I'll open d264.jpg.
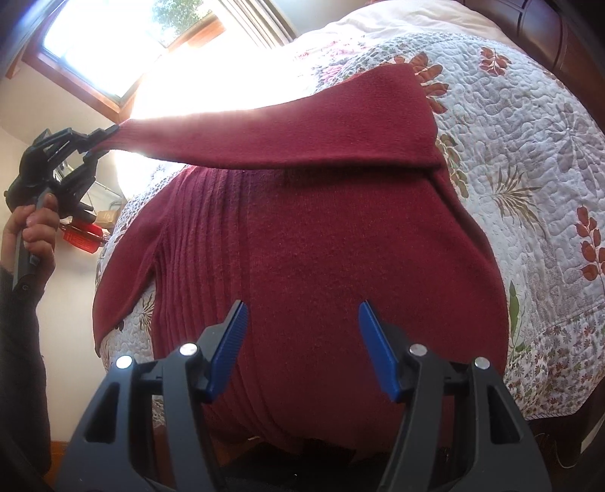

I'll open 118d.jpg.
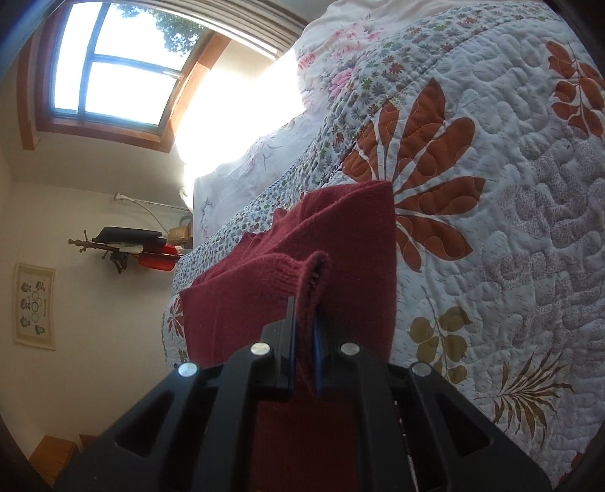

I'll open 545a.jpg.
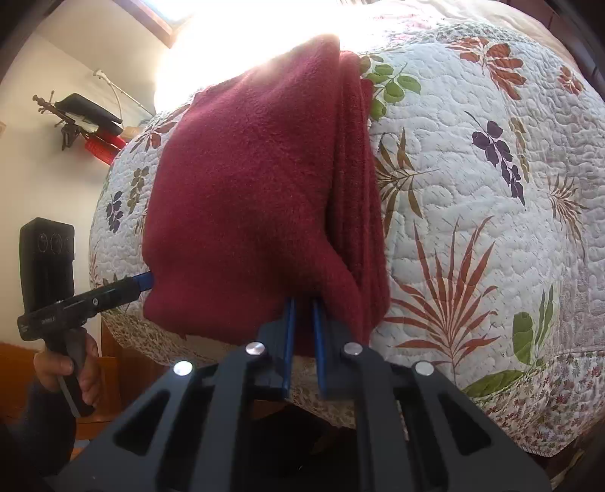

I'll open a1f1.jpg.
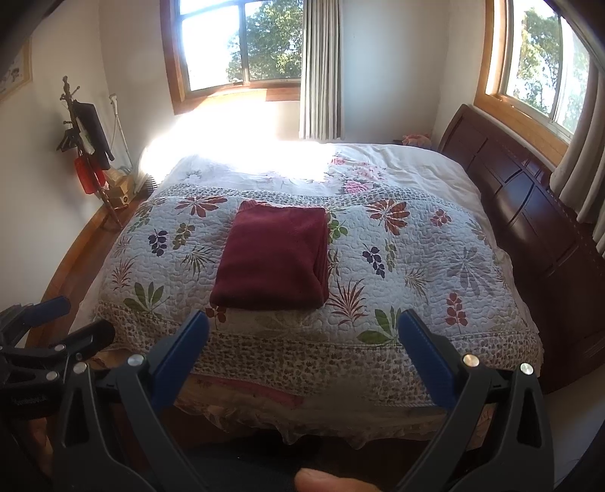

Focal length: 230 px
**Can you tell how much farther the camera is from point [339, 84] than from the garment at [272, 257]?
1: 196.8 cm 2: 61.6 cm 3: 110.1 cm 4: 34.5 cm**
3

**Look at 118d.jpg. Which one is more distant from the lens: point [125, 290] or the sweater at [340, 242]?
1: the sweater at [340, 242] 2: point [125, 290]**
2

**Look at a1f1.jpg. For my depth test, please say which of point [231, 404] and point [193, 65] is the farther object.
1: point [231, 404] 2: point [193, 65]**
2

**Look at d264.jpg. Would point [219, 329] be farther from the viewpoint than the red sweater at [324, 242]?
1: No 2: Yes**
1

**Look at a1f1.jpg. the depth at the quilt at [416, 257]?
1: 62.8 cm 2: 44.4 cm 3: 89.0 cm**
1

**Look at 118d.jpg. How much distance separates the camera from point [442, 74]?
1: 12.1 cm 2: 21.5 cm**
1

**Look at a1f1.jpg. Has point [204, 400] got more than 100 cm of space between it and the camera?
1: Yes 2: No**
2

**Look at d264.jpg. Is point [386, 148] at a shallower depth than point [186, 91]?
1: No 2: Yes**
2

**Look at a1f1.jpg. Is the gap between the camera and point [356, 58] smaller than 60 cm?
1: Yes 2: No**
2

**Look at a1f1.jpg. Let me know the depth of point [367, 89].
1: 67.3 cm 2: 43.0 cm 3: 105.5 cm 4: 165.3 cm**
4

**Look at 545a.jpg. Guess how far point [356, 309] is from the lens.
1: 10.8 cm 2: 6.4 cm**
1

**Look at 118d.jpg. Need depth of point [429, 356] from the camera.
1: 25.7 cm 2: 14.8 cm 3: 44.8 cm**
2

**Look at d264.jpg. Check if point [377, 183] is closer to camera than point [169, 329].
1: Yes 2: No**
1

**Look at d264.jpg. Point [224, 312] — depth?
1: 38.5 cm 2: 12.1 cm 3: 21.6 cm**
3

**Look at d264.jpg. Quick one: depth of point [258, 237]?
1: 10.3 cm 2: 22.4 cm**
2

